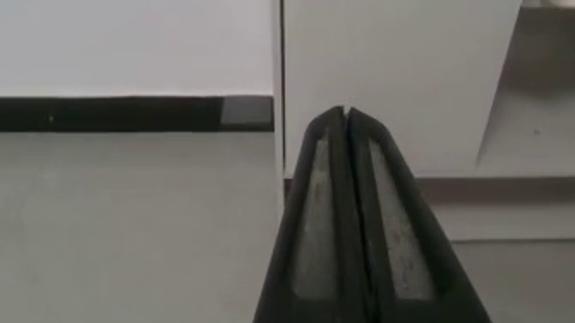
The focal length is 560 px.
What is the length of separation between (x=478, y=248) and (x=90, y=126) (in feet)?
2.162

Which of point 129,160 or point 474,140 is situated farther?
point 129,160

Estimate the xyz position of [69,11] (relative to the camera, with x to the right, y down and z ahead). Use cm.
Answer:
(-32.4, -22.5, 83.9)

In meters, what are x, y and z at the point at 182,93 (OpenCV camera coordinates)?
(-0.173, -0.114, 0.938)

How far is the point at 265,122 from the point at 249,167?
0.093 metres

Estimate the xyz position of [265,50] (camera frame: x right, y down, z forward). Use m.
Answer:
(-0.034, -0.175, 0.885)

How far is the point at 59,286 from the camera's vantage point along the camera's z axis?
2.490 ft

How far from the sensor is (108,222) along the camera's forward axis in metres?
0.839

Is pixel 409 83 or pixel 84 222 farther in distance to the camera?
pixel 84 222

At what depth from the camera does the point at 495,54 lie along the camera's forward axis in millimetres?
583

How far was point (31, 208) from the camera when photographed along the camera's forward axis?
0.861 metres

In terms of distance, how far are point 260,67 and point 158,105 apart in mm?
184

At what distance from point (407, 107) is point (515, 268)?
315 millimetres

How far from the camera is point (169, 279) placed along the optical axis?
76.5 centimetres

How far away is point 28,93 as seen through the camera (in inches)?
36.77

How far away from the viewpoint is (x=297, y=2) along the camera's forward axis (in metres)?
0.527

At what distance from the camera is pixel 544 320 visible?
0.724 m

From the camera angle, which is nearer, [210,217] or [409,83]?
[409,83]

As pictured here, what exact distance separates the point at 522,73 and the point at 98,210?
68.4cm

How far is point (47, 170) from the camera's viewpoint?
3.003ft

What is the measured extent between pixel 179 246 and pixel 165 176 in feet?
0.470
